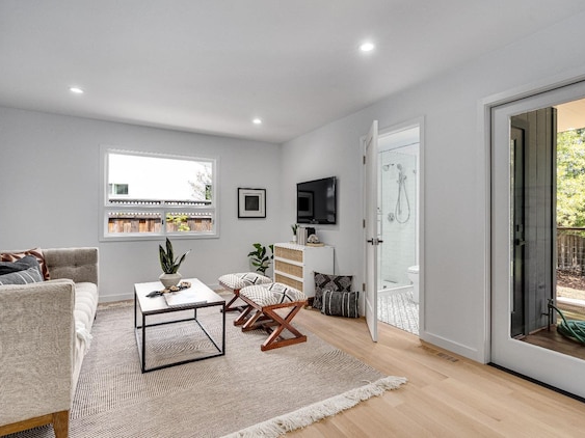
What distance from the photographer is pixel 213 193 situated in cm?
510

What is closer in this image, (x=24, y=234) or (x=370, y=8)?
(x=370, y=8)

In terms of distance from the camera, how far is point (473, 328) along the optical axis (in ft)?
8.21

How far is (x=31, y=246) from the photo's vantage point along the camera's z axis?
4.01 m

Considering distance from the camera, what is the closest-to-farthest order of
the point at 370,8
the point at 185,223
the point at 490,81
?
the point at 370,8
the point at 490,81
the point at 185,223

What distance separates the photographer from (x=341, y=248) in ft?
13.4

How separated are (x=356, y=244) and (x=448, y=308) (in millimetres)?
1337

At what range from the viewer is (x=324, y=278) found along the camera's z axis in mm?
3945

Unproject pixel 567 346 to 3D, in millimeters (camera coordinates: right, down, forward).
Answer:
(1837, 848, 2049)

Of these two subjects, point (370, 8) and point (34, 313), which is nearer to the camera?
point (34, 313)

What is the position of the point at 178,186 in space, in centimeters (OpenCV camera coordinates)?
(-171, -49, 487)

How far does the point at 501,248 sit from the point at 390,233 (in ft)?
8.83

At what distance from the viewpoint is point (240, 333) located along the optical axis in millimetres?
3130

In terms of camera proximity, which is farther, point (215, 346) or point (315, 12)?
point (215, 346)

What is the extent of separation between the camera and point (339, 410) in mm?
1859

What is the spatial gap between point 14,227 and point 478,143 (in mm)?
5049

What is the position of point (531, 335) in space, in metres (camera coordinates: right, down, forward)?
(1.73, 0.85, 2.24)

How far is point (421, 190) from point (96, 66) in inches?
121

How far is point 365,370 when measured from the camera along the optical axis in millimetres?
2362

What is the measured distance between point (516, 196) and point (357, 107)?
6.48ft

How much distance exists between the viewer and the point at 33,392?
1.56 meters

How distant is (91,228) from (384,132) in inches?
152

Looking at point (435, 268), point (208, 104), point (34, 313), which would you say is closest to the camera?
point (34, 313)
